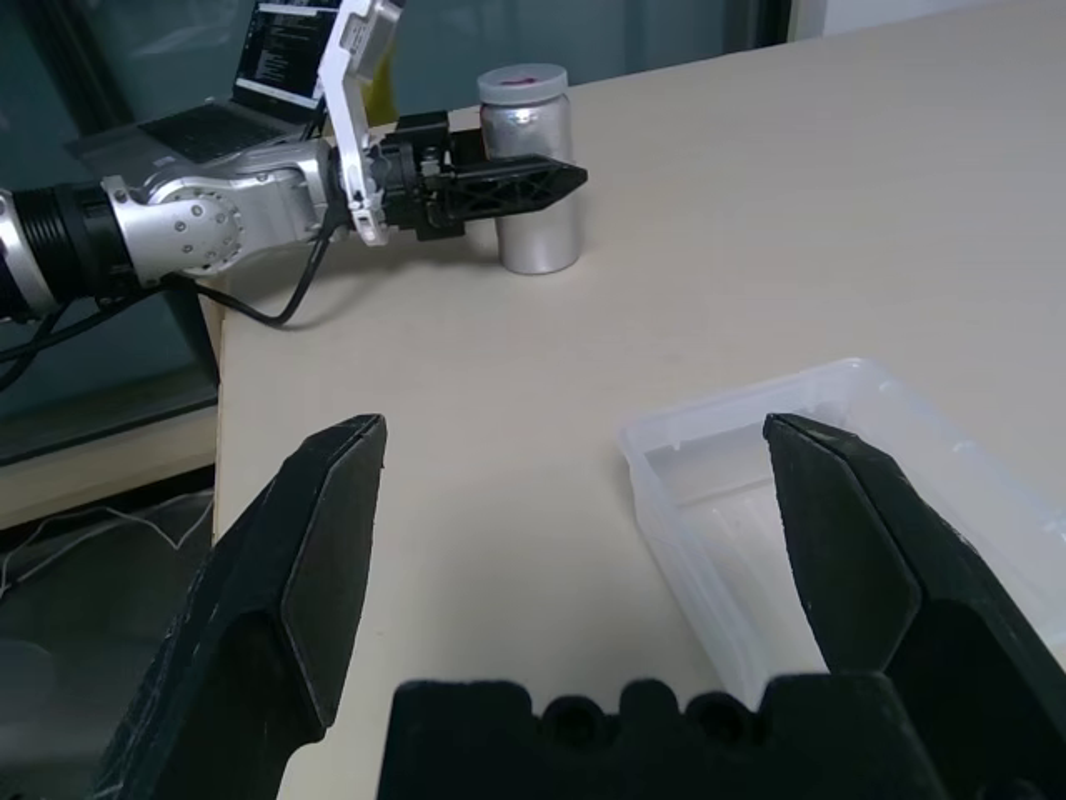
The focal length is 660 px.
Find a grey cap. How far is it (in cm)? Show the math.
Position in the image: (517, 84)
Opposite edges: (480, 89), (566, 80)
Apparent size = sqrt((566 - 480)^2 + (89 - 80)^2) = 86 px
Physical size ≈ 4.9 cm
Distance from the camera = focal length * physical size / apparent size = 660 * 4.9 / 86 = 37.6 cm
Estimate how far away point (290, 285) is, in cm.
44.4
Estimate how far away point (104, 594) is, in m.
1.13
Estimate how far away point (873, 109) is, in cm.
60.0
